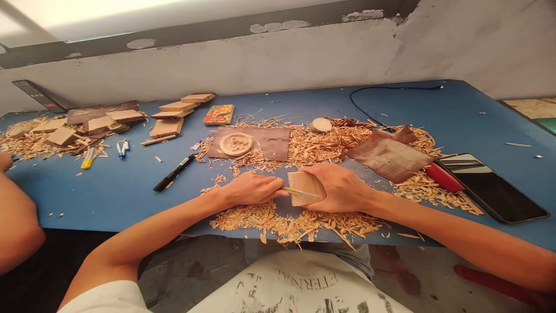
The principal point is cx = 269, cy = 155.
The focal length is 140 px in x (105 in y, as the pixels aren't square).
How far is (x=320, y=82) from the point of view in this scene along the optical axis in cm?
50.4

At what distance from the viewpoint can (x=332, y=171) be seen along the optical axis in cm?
24.1

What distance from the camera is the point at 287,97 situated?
0.500m

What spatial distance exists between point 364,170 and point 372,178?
0.026 metres

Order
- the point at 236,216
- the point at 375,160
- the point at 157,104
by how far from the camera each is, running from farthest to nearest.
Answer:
the point at 157,104
the point at 375,160
the point at 236,216

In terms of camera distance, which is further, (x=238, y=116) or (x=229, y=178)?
(x=238, y=116)

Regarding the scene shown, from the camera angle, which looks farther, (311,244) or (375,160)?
(311,244)

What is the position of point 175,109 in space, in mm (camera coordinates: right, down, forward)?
(-314, -202, 458)

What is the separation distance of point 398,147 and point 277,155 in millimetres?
279

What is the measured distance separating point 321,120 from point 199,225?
0.449m

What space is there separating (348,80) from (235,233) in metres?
0.700

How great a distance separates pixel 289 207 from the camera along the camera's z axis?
11.46 inches

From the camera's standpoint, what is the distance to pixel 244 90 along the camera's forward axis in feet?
1.802

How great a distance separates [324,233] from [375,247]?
3.383ft

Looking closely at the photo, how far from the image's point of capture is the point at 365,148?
33.5cm

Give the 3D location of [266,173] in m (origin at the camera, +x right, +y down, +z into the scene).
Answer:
(-0.008, 0.060, 0.337)

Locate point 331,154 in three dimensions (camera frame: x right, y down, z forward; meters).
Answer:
(0.155, -0.004, 0.343)

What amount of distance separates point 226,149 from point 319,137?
0.843ft

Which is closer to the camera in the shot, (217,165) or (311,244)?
(217,165)

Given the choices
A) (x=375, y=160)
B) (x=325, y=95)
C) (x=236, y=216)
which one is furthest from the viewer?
(x=325, y=95)

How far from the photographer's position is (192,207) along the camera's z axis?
259 mm

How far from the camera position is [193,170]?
0.367 meters

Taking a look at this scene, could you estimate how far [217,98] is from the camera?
56.7 cm
